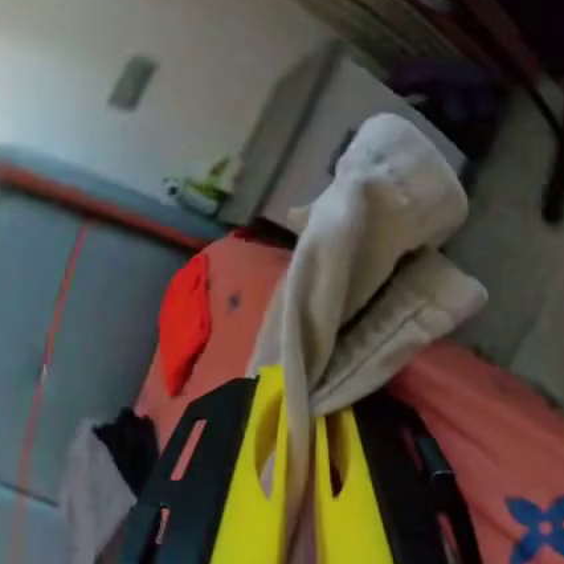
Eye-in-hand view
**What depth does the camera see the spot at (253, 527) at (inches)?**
Somewhere near 2.4 in.

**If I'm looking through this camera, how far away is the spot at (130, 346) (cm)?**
About 97.5 cm.

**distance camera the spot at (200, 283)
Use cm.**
I'd say 74.1 cm.

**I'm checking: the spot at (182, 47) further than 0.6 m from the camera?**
Yes

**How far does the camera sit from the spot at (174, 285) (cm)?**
I'd estimate 81.7 cm.

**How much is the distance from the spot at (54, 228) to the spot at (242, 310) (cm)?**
Just about 67.0 cm.

